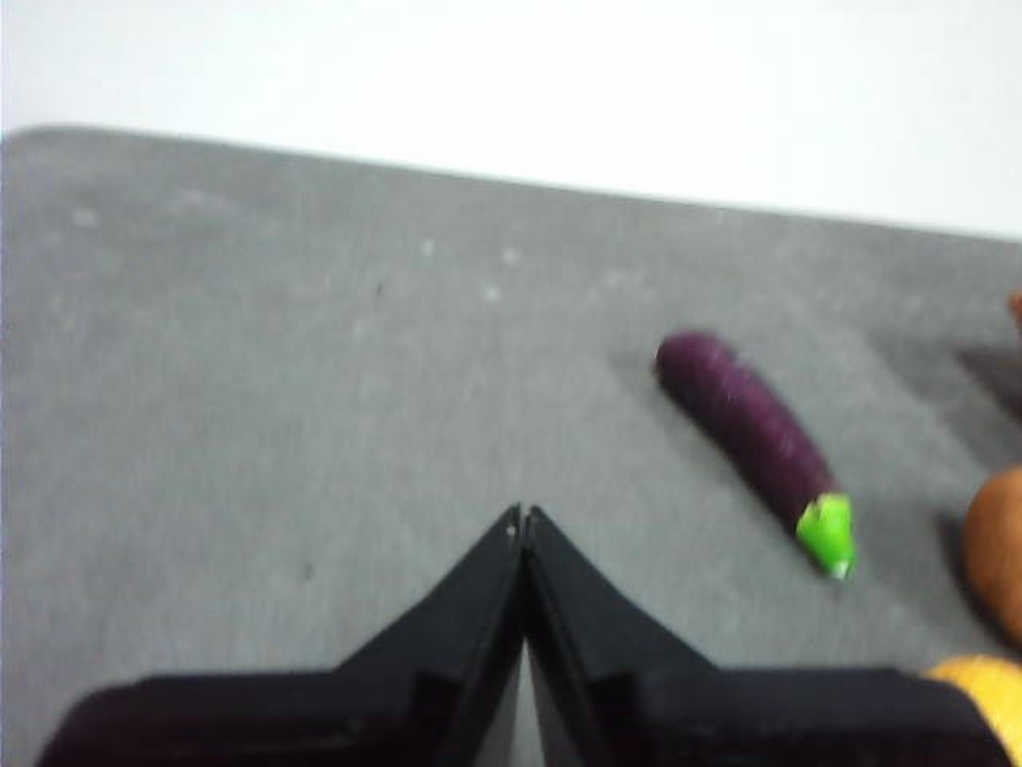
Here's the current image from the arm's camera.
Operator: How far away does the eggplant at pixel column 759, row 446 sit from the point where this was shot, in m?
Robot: 0.357 m.
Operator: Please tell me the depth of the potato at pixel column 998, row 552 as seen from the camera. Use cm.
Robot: 30.1 cm.
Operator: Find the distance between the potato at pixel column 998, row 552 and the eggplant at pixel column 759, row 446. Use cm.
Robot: 10.5 cm.
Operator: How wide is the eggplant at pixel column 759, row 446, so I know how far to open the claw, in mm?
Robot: 41 mm.
